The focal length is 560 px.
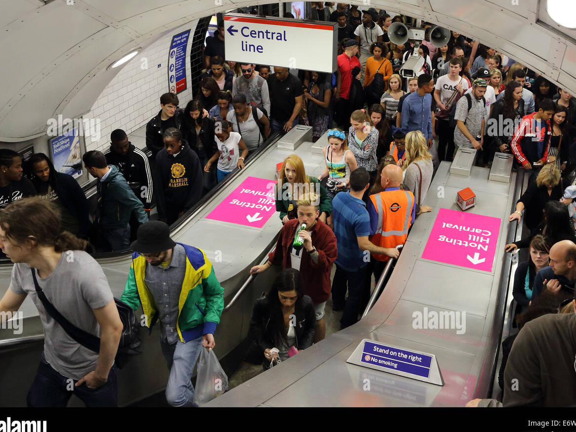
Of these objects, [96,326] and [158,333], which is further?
[158,333]

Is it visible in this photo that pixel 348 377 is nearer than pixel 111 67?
Yes

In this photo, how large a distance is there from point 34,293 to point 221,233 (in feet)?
10.4

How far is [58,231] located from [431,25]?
11843 millimetres

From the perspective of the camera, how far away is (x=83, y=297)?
9.53 ft

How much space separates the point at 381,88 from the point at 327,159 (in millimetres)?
3850

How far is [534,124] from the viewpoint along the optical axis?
7.06 metres

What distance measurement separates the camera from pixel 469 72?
415 inches

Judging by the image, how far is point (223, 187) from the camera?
7000 mm

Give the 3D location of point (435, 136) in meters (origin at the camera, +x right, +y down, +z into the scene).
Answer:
(2.41, -1.31, 9.14)

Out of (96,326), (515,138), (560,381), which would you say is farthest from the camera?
(515,138)

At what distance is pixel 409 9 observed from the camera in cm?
497

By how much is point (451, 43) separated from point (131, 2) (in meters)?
9.59

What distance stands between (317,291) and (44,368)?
7.97ft

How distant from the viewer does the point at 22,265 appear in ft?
9.75

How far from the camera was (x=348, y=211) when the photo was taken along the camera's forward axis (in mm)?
5011

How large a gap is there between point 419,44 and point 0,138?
786 centimetres

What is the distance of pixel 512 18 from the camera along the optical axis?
4.10m

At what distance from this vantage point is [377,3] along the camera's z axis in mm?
5050

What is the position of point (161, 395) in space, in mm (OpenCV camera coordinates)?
(-1023, 1450, 4534)

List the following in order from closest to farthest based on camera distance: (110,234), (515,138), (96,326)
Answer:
(96,326) < (110,234) < (515,138)

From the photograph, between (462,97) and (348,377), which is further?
(462,97)

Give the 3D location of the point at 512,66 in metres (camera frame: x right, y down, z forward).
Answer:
(3.65, -2.42, 9.03)
